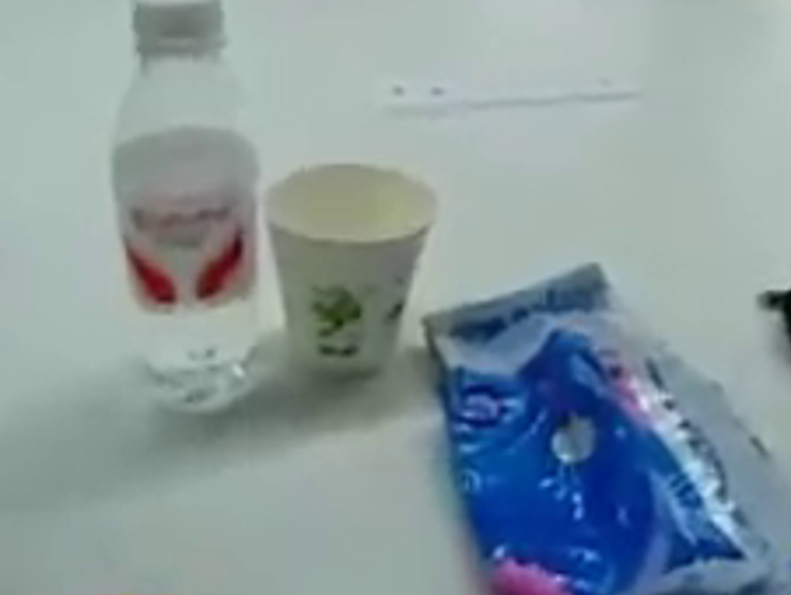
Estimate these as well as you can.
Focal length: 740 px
How wide is the paper cup from the gripper's point of view? No need to be exact. -> 6 centimeters
The paper cup, length end to end? No need to be exact. -> 9 centimeters
Depth estimate for the bottle, please. No need to be exact. -> 24 centimeters
